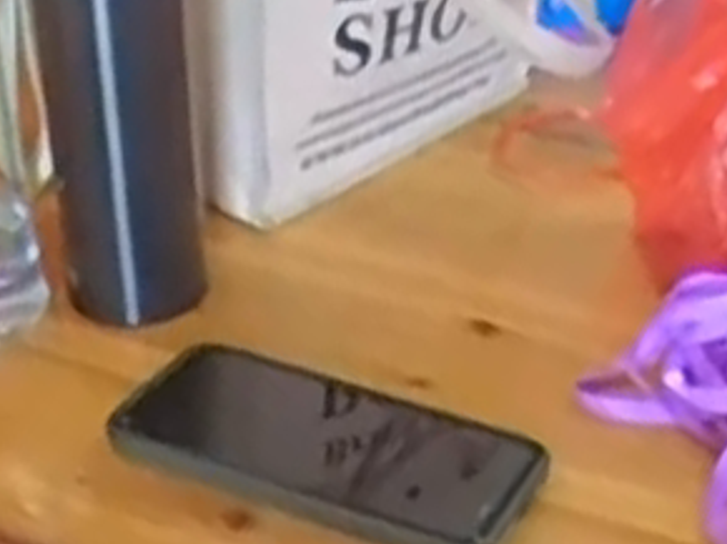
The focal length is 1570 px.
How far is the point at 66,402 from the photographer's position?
2.205 feet

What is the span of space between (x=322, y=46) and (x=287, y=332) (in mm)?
154

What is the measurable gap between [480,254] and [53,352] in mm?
214

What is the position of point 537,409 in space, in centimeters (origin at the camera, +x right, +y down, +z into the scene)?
(7.2, 5.7, 64.4)

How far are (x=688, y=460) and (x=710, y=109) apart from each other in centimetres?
18.3

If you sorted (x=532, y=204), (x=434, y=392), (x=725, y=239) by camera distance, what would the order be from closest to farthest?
(x=434, y=392)
(x=725, y=239)
(x=532, y=204)

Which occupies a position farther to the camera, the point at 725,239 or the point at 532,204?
the point at 532,204

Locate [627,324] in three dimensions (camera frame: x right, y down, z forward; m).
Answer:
(0.124, 0.025, 0.735)

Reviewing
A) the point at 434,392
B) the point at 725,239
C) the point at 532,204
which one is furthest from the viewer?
the point at 532,204

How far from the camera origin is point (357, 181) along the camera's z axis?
834 mm

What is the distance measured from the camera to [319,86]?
789mm

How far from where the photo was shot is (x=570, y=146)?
882 millimetres

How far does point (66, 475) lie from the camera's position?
63.0 centimetres

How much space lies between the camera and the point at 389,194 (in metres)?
0.839

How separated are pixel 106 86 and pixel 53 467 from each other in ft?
0.532

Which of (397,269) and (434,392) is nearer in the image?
(434,392)

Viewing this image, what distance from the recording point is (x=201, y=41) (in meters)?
0.776

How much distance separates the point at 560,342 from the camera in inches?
28.53

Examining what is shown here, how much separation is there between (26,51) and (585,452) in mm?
291

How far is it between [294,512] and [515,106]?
39.4 cm

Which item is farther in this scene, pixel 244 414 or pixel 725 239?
pixel 244 414

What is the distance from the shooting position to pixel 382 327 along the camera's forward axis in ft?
2.350

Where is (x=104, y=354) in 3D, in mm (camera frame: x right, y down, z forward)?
(-114, 36, 704)
